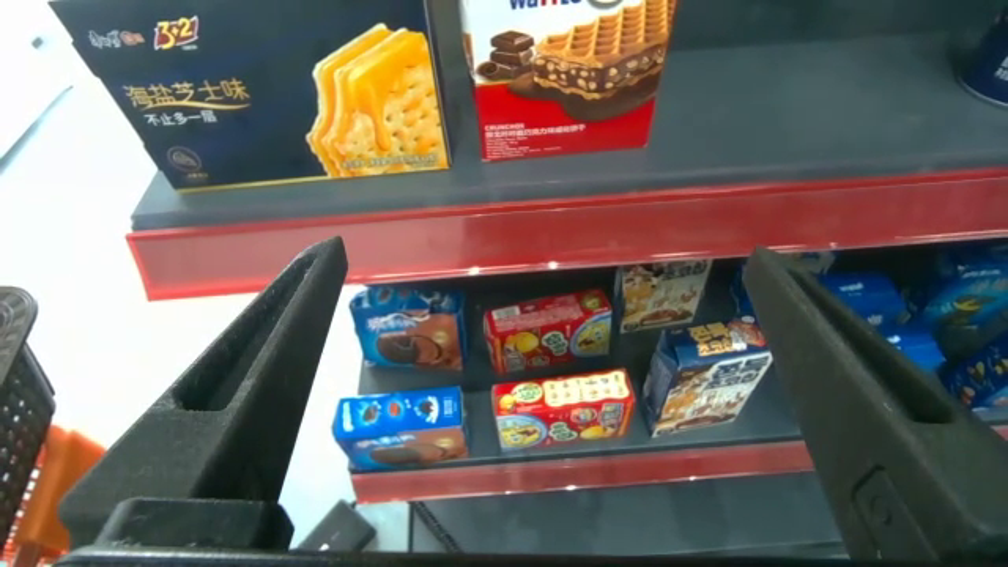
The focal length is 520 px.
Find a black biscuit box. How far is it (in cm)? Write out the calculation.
Pixel: (260, 95)
Opposite edges: (112, 94), (437, 94)
Span in pixels = 437 − 112 = 325 px
Physical span ≈ 15.7 cm
Distance = focal length × physical span ÷ span in pixels = 520 × 15.7 ÷ 325 = 25.1 cm
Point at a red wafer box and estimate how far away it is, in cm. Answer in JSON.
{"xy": [567, 71], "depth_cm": 25.8}
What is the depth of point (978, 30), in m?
0.368
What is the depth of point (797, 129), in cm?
31.0
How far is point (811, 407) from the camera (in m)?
0.101
